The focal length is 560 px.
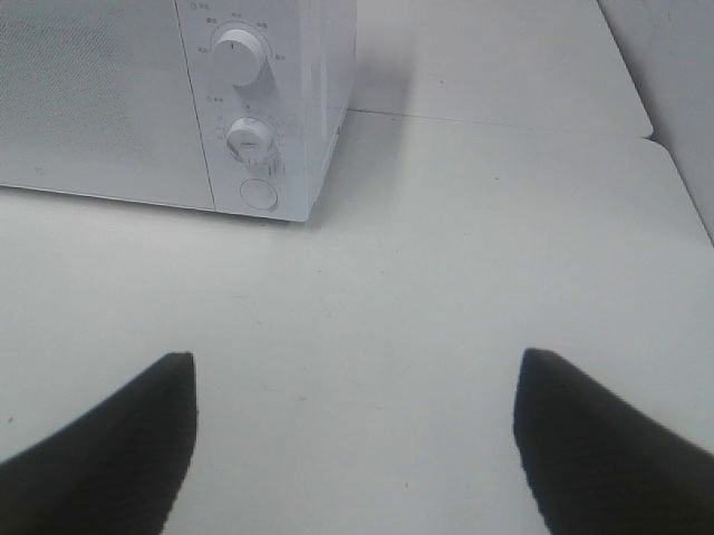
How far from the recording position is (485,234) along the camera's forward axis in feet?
1.83

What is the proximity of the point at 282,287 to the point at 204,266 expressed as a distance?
78 mm

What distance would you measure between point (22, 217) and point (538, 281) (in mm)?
503

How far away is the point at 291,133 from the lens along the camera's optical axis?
1.543 ft

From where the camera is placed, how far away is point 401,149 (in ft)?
2.17

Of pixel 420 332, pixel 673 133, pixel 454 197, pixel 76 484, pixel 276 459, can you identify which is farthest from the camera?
pixel 673 133

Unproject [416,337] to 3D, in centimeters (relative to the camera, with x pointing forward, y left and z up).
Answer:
(46.3, -5.0, -7.6)

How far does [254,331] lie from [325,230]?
0.450 feet

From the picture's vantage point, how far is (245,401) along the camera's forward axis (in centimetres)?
41.7

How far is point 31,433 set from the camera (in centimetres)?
39.7

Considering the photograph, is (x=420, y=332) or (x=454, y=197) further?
(x=454, y=197)

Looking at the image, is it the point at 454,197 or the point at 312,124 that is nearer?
the point at 312,124

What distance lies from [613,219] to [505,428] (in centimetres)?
28.5

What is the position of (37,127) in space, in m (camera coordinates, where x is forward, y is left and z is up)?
(0.509, 0.289, 0.108)

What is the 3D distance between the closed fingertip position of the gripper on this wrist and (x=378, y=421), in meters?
0.30

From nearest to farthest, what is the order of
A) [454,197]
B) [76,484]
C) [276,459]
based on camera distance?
[76,484] < [276,459] < [454,197]

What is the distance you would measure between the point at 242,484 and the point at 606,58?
2.590ft

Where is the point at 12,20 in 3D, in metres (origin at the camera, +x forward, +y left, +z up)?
(0.437, 0.268, 0.176)

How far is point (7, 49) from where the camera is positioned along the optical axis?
0.46 m

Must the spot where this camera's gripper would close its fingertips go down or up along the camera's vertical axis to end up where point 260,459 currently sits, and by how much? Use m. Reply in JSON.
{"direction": "down", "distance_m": 0.116}

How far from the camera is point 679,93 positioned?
66.9 cm

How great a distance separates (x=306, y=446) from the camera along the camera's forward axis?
39.3 centimetres

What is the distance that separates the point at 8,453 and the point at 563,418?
0.41m

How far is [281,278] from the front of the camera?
50.7 centimetres

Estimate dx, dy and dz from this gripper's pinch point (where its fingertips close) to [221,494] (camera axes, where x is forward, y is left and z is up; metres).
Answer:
(0.249, 0.089, -0.132)

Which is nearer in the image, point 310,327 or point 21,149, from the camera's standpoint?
point 310,327

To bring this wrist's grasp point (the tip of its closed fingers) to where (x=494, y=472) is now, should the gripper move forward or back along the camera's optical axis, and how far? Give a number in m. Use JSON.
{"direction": "forward", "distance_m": 0.264}
